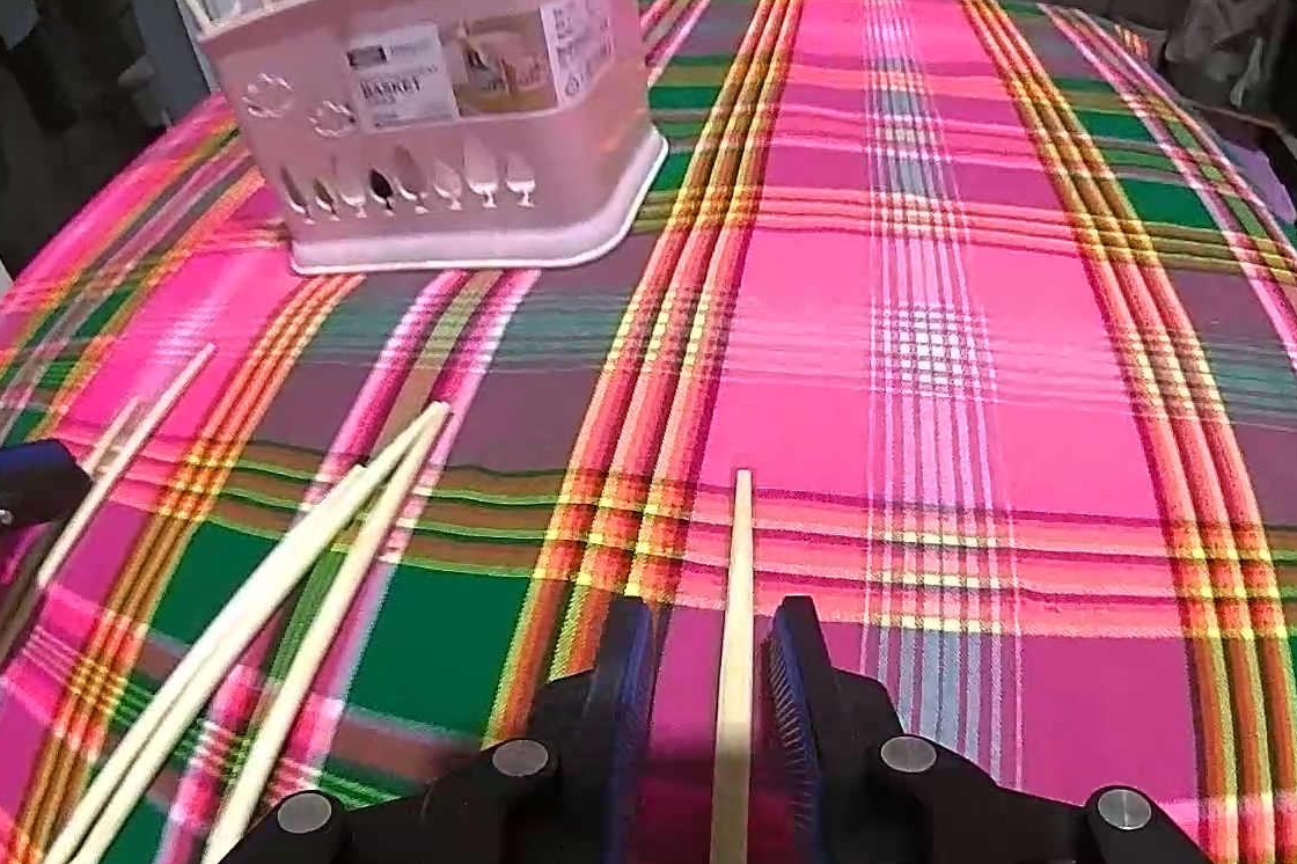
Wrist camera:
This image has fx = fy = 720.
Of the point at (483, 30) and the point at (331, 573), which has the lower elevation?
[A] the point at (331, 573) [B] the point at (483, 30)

[A]

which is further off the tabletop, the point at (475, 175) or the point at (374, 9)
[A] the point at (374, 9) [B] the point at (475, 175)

[A]

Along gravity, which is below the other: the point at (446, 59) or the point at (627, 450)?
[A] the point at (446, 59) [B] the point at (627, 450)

[B]

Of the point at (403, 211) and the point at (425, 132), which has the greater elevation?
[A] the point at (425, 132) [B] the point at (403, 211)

[A]

